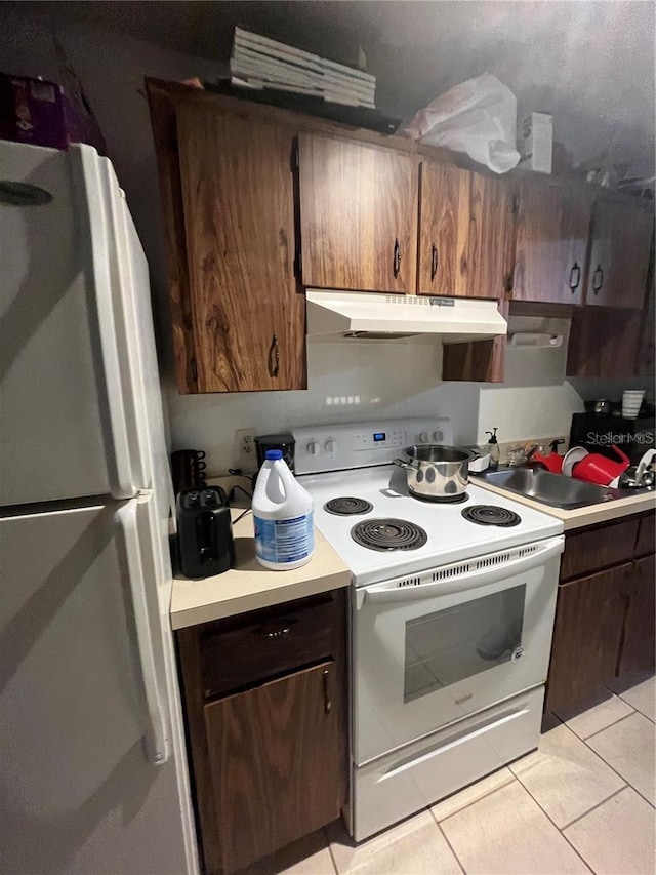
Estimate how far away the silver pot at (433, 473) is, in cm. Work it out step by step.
Edges: (392, 462), (471, 461)
Physical size ≈ 30.5 cm
Size in the image = √((471 − 392)² + (462 − 461)²) = 79 px
Focal length ≈ 360 px
Depth = focal length × physical size ÷ size in the image = 360 × 30.5 ÷ 79 = 139.0 cm
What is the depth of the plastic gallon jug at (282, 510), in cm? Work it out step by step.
Edges: (279, 450), (285, 571)
Physical size ≈ 31.3 cm
Size in the image = √((285 − 279)² + (571 − 450)²) = 121 px
Depth = focal length × physical size ÷ size in the image = 360 × 31.3 ÷ 121 = 93.1 cm
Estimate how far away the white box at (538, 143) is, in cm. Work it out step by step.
Edges: (538, 112), (536, 172)
Physical size ≈ 22.6 cm
Size in the image = √((538 − 536)² + (172 − 112)²) = 60 px
Depth = focal length × physical size ÷ size in the image = 360 × 22.6 ÷ 60 = 135.6 cm
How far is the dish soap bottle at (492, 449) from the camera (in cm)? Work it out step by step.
Edges: (491, 430), (495, 470)
Physical size ≈ 21.1 cm
Size in the image = √((495 − 491)² + (470 − 430)²) = 40 px
Depth = focal length × physical size ÷ size in the image = 360 × 21.1 ÷ 40 = 189.9 cm
